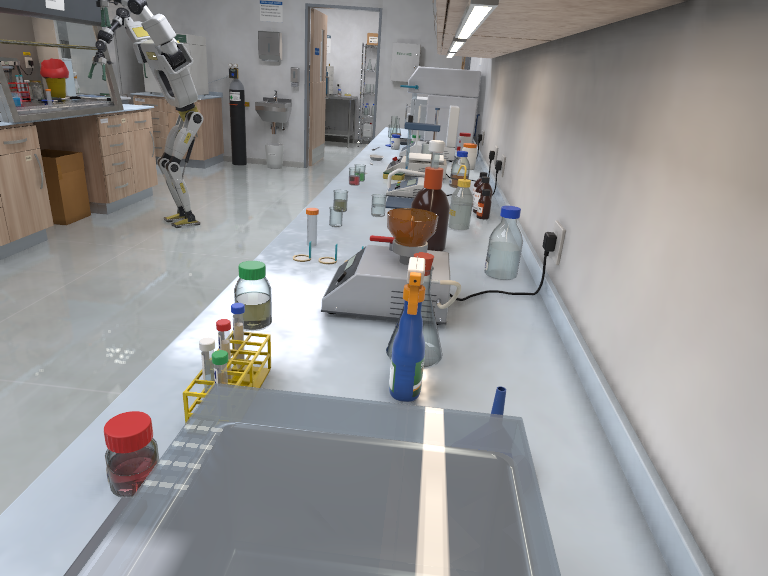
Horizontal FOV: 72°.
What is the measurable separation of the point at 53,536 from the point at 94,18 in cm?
485.6

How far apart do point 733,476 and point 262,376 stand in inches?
25.37

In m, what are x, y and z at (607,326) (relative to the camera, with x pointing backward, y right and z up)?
(-0.863, 0.366, -0.063)

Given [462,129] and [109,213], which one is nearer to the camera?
[462,129]

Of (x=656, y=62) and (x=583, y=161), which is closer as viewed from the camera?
(x=656, y=62)

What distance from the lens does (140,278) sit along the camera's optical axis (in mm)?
3468

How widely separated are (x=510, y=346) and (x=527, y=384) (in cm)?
13.4

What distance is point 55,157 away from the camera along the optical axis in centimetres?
453.3

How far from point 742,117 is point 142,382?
868 millimetres

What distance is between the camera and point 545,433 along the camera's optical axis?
78.0 centimetres

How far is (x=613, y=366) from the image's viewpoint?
0.822 meters

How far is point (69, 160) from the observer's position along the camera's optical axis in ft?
14.268

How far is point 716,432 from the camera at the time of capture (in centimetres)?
53.5

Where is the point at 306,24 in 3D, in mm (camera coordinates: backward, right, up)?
(-6860, -1010, 3433)

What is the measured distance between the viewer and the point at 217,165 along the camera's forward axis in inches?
287.68

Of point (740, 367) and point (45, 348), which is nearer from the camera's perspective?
point (740, 367)

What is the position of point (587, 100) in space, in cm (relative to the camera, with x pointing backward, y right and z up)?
(-110.2, 42.6, 39.3)

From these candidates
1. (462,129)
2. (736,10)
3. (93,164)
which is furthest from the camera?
(93,164)

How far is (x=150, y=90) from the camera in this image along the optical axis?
6748 mm

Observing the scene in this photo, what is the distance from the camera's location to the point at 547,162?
55.85 inches

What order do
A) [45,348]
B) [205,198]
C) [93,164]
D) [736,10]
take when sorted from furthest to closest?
[205,198] → [93,164] → [45,348] → [736,10]

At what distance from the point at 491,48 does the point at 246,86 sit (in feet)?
19.364

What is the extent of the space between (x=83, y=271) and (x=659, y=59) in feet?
12.006
